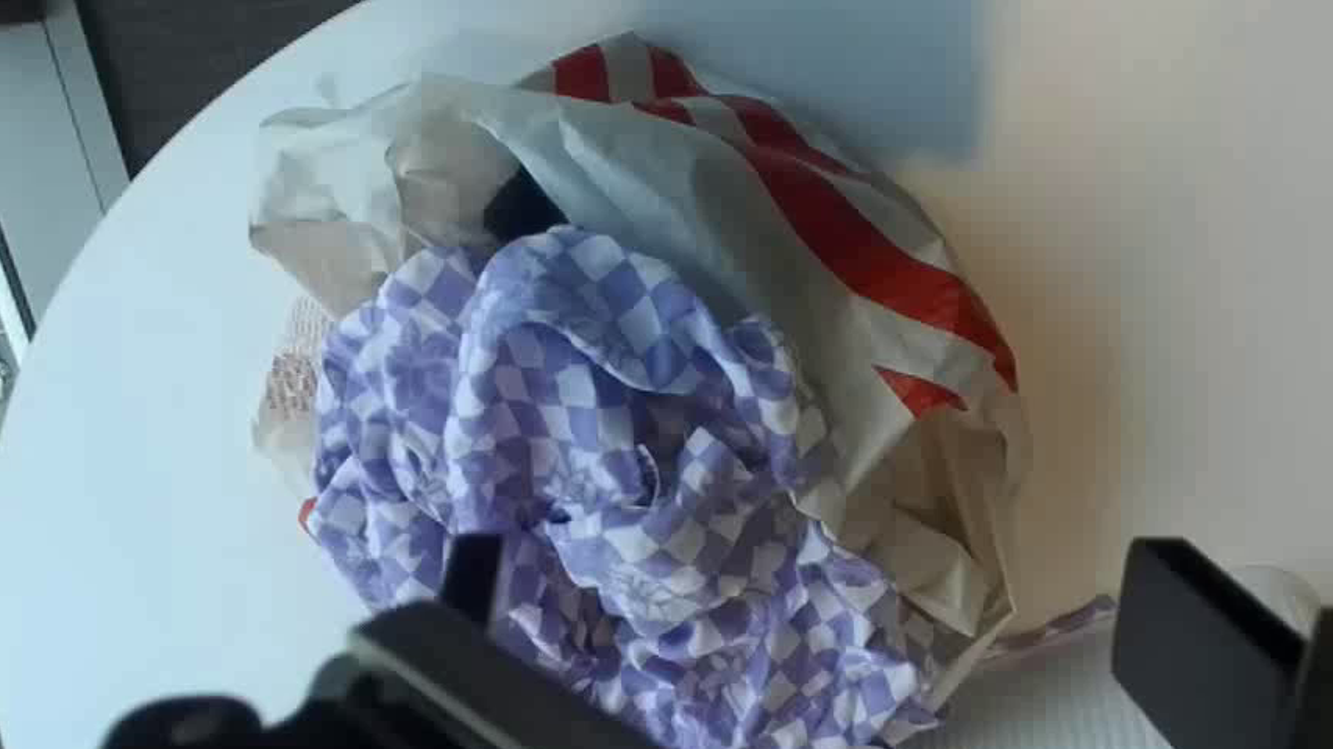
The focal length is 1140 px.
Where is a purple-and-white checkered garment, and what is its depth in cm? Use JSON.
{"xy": [551, 414], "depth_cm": 38.5}
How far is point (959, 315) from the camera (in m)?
0.393
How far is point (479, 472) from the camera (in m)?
0.397
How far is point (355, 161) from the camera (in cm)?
41.7
